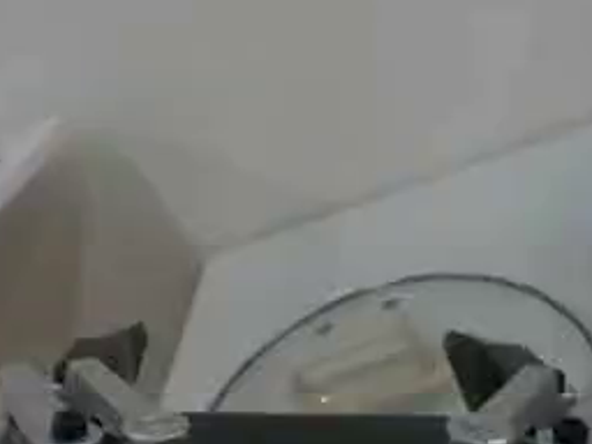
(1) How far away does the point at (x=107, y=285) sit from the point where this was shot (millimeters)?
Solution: The estimated depth of the point at (x=107, y=285) from the camera is 891 mm.
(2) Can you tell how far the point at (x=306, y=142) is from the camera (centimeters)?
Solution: The camera sees the point at (x=306, y=142) at a depth of 77.4 cm.
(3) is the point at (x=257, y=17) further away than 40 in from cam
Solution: nope
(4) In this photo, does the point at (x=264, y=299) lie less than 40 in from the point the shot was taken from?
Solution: yep
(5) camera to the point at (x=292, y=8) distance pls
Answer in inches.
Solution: Looking through the camera, the point at (x=292, y=8) is about 28.0 in away.
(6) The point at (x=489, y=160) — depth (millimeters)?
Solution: The camera sees the point at (x=489, y=160) at a depth of 747 mm.
